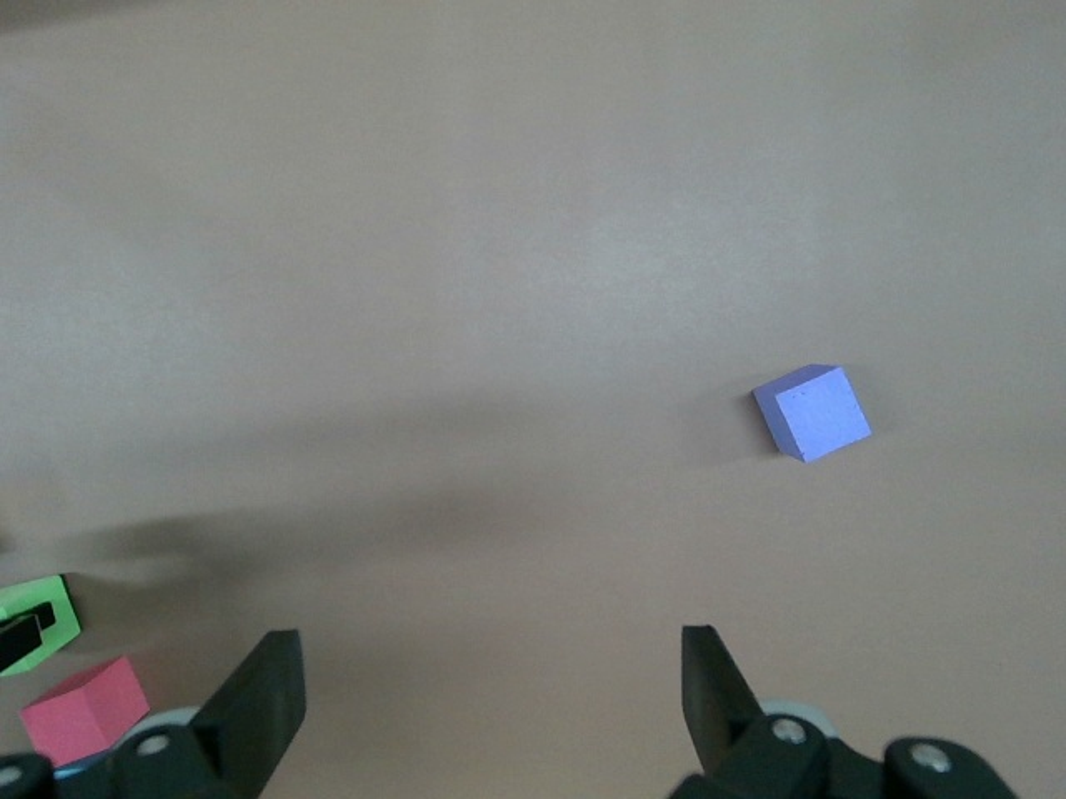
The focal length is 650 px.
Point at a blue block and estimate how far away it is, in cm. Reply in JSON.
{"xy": [811, 411], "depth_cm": 51.0}
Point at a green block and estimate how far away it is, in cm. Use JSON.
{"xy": [20, 598], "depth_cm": 55.9}
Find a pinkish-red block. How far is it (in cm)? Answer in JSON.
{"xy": [75, 723], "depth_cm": 54.7}
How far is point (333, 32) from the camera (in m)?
0.541
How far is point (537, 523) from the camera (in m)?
0.587
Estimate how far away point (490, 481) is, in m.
0.584
